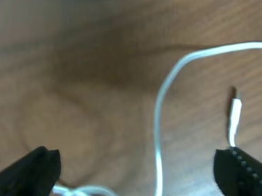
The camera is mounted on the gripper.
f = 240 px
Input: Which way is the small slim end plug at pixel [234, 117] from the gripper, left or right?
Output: right
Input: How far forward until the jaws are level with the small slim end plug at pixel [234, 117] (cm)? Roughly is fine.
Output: 9 cm
